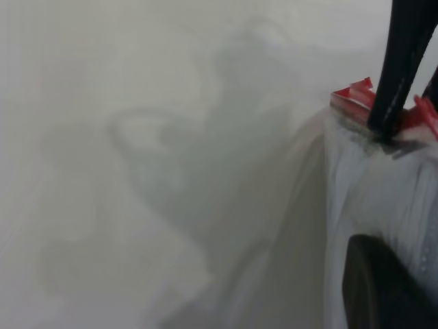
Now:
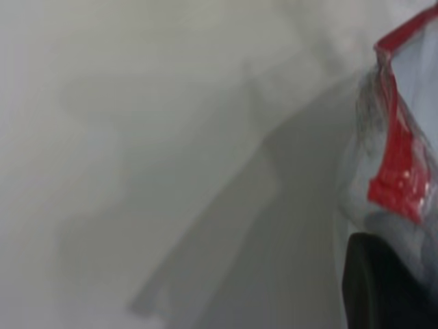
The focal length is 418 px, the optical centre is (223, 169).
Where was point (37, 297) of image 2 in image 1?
out of view
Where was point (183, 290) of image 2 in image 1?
out of view
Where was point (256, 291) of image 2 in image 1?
out of view
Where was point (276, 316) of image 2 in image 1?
out of view
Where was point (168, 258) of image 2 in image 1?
out of view
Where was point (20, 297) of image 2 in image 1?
out of view
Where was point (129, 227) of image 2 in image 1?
out of view
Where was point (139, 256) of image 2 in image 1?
out of view
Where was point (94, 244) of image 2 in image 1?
out of view
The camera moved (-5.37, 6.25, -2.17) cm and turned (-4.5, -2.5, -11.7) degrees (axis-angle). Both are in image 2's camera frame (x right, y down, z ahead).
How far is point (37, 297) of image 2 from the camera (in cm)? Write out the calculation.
In image 1: out of view, so can't triangulate
Depth ≈ 20.0 cm
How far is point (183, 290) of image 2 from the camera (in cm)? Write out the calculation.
In image 1: out of view, so can't triangulate
Depth ≈ 21.4 cm
